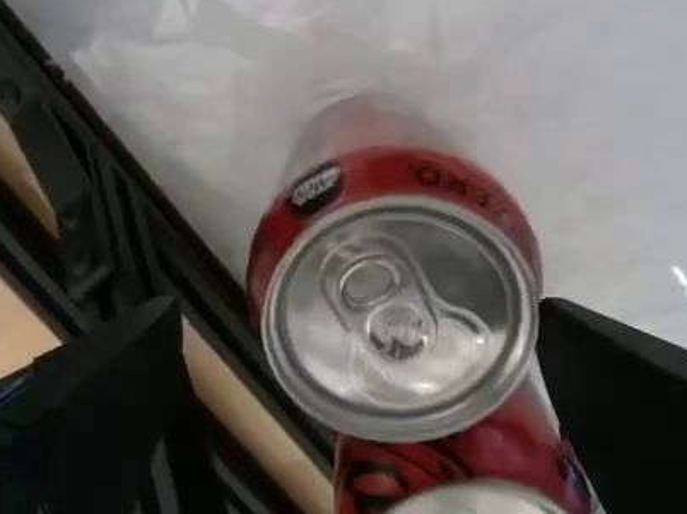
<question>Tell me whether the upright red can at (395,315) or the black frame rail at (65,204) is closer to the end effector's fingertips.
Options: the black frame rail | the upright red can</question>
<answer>the upright red can</answer>
